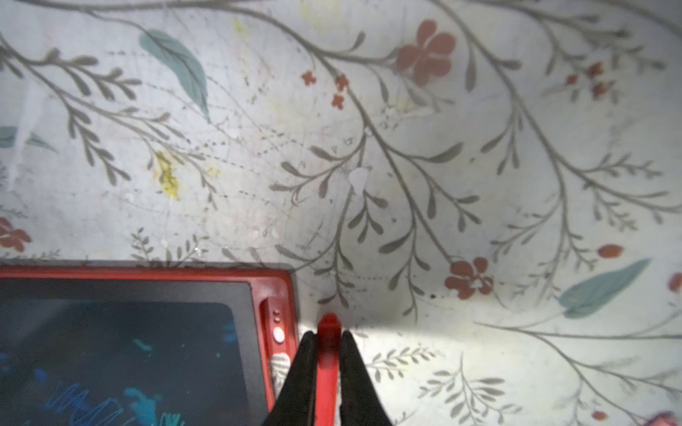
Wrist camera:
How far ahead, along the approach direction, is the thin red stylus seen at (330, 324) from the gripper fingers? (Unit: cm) around 0.6 centimeters
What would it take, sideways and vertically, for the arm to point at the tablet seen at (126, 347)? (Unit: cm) left by 9.0 centimeters; down by 0.9 centimeters
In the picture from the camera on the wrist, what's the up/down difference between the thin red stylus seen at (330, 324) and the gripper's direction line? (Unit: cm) up by 0.3 centimeters
